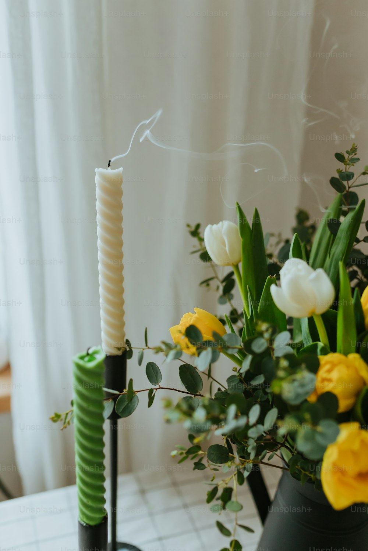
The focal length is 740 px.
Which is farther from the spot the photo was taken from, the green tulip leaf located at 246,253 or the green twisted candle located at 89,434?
the green tulip leaf
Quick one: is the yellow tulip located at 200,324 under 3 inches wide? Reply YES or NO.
YES
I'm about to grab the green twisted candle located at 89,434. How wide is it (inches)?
1.0 inches
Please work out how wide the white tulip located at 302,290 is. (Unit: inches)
2.0 inches
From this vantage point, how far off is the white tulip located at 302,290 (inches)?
25.8 inches
